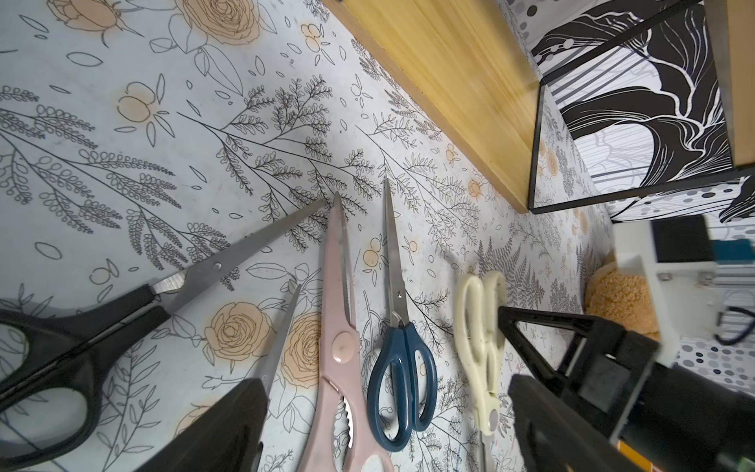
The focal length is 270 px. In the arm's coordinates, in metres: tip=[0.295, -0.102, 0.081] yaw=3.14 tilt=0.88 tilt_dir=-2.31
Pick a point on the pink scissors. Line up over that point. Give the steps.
Pink scissors: pixel (339, 369)
Going straight down, the gripper lands at: (300, 347)
Error right in the image ≈ 0.020 m
Error up in the image ≈ -0.013 m
Image right, in the arm's axes = (cos(yaw), sin(yaw)) = (cos(3.14), sin(3.14)) = (-1.000, 0.002)
Image up, in the arm's axes = (-sin(yaw), cos(yaw)) = (-0.002, -1.000)
Move = error right × image right + error up × image up = 0.020 × (-1.000, 0.002) + (-0.013) × (-0.002, -1.000) = (-0.020, 0.013) m
New position = tip + move = (0.295, -0.102) + (-0.020, 0.013) = (0.275, -0.089) m
Length of the move = √((-0.020)² + 0.013²) = 0.024 m
Lined up before moving (within 0.02 m)? 0.024 ≥ 0.02, so no
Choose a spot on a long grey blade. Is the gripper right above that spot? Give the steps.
Long grey blade: pixel (208, 271)
Going straight down, the gripper lands at: (300, 347)
Error right in the image ≈ -0.048 m
Error up in the image ≈ 0.040 m
Image right, in the arm's axes = (cos(yaw), sin(yaw)) = (cos(3.14), sin(3.14)) = (-1.000, 0.002)
Image up, in the arm's axes = (-sin(yaw), cos(yaw)) = (-0.002, -1.000)
Move = error right × image right + error up × image up = -0.048 × (-1.000, 0.002) + 0.040 × (-0.002, -1.000) = (0.048, -0.040) m
New position = tip + move = (0.295, -0.102) + (0.048, -0.040) = (0.343, -0.142) m
Length of the move = √(0.048² + (-0.040)²) = 0.062 m
Lined up (within 0.02 m)? 0.062 ≥ 0.02, so no
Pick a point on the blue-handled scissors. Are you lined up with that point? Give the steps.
Blue-handled scissors: pixel (402, 343)
Going straight down, the gripper lands at: (300, 347)
Error right in the image ≈ 0.067 m
Error up in the image ≈ -0.005 m
Image right, in the arm's axes = (cos(yaw), sin(yaw)) = (cos(3.14), sin(3.14)) = (-1.000, 0.002)
Image up, in the arm's axes = (-sin(yaw), cos(yaw)) = (-0.002, -1.000)
Move = error right × image right + error up × image up = 0.067 × (-1.000, 0.002) + (-0.005) × (-0.002, -1.000) = (-0.067, 0.005) m
New position = tip + move = (0.295, -0.102) + (-0.067, 0.005) = (0.228, -0.097) m
Length of the move = √((-0.067)² + 0.005²) = 0.067 m
Lined up (within 0.02 m)? 0.067 ≥ 0.02, so no
